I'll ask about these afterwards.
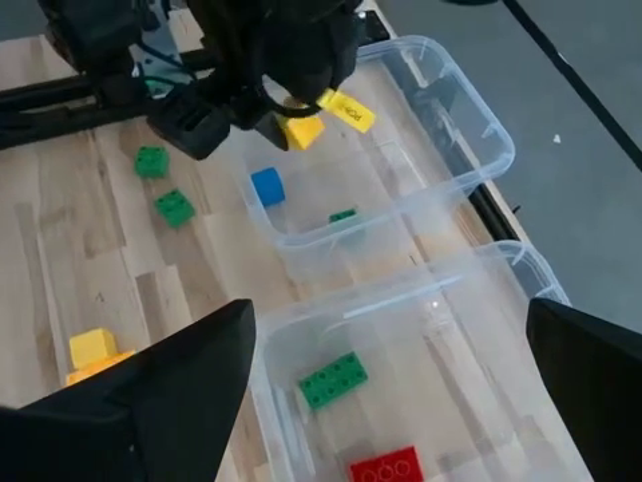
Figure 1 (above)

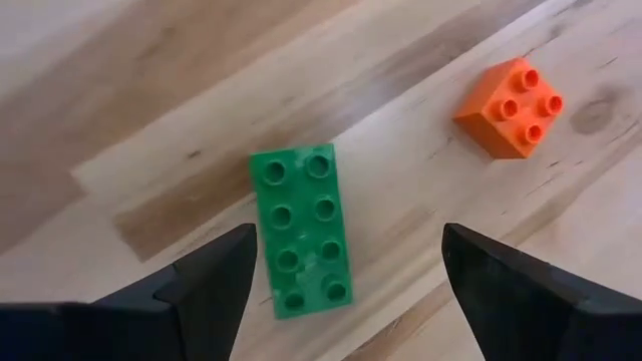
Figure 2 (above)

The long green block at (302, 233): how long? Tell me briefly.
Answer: Looks like 63 mm.
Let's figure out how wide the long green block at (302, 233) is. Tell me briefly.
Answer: About 30 mm.
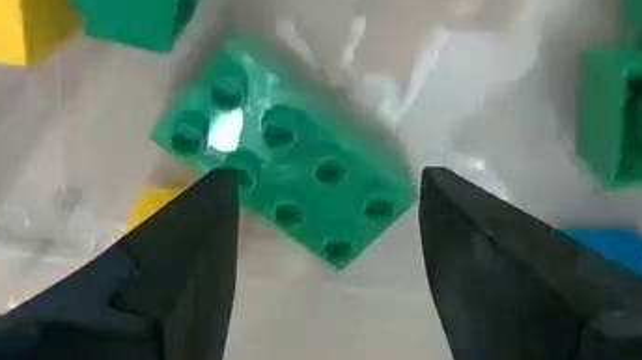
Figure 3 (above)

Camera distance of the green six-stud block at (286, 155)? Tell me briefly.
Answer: Roughly 138 mm.
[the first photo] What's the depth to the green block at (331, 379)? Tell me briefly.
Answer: Somewhere near 434 mm.
